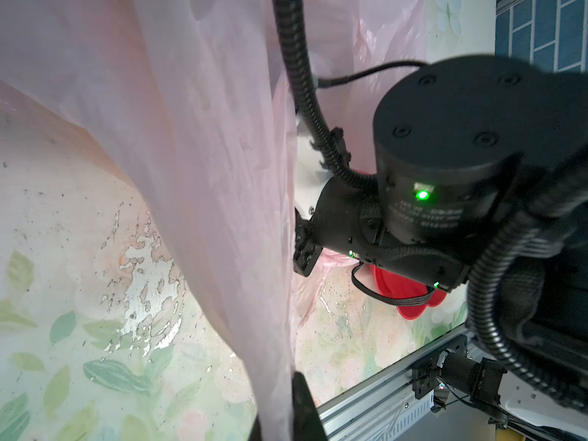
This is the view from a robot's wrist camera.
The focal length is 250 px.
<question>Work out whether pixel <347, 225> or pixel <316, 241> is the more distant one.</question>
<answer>pixel <316, 241></answer>
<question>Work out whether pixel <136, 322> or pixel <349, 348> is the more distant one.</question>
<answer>pixel <349, 348></answer>
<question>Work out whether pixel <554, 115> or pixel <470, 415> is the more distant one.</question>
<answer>pixel <470, 415></answer>
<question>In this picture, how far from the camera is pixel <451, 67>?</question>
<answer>4.2 inches</answer>
